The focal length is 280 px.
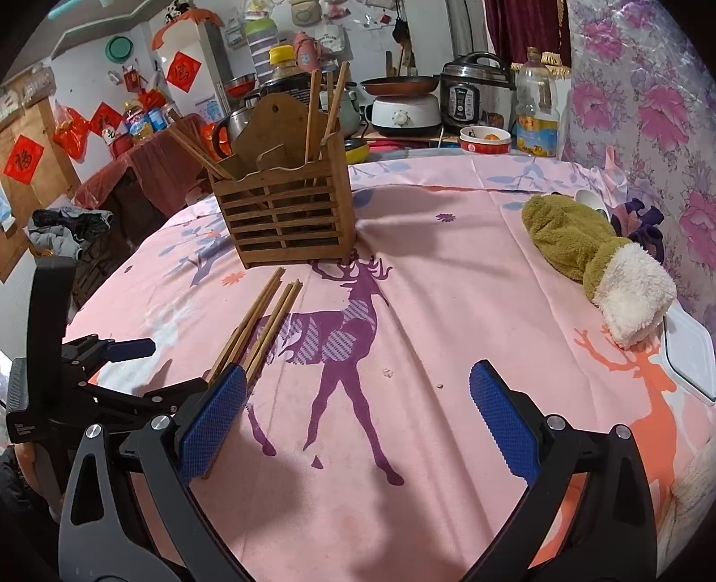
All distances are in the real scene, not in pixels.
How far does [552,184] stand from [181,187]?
2.056 meters

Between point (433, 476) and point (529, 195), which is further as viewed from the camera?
point (529, 195)

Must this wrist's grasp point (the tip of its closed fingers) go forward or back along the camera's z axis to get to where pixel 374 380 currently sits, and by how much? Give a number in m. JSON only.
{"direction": "forward", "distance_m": 0.057}

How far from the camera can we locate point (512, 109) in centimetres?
62.3

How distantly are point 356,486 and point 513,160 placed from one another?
572 mm

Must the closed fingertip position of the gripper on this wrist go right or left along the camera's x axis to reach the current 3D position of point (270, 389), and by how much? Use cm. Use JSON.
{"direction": "left", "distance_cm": 6.8}

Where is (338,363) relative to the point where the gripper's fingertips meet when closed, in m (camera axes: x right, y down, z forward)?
(-0.016, 0.021, 0.073)

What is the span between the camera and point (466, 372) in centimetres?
17.6

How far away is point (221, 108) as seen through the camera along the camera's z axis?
177.2 cm

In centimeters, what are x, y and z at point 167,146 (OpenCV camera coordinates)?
(-128.9, -94.3, 134.8)

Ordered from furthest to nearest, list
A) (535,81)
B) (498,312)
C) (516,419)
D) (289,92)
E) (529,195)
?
(535,81)
(529,195)
(289,92)
(498,312)
(516,419)

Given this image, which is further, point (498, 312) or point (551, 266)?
point (551, 266)

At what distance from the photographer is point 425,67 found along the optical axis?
1.550m

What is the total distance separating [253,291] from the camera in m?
0.290

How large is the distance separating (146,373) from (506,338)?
0.342m

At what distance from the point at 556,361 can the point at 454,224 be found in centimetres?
21.1

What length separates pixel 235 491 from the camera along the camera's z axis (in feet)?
0.430

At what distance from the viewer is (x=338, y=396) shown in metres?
0.181

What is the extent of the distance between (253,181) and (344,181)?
0.097 m

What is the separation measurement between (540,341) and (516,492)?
0.385ft

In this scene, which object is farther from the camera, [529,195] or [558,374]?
[529,195]

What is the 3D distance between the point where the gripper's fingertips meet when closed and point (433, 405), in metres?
0.072

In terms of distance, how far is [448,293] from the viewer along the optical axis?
0.236 meters

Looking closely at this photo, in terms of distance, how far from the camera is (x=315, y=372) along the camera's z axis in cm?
20.0

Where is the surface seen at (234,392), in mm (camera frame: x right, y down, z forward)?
(-48, 41, 92)

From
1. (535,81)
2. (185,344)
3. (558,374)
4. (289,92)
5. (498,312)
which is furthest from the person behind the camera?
(535,81)

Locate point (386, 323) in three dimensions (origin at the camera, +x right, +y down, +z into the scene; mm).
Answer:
(23, 30, 223)
